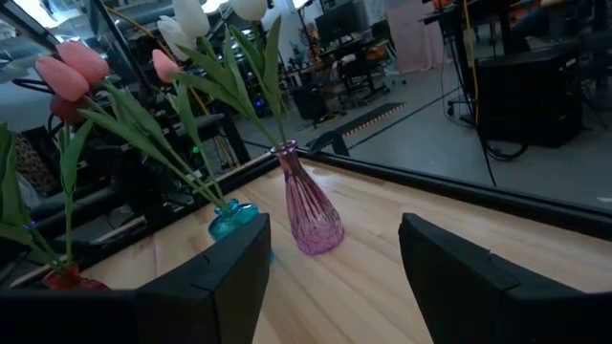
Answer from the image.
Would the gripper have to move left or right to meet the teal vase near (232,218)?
Left

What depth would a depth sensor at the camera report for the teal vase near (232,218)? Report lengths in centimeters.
40cm

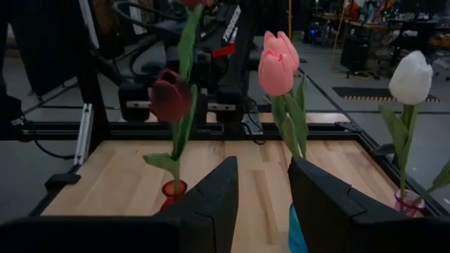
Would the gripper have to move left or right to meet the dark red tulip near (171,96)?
Left

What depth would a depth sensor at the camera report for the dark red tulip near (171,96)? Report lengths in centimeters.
18cm

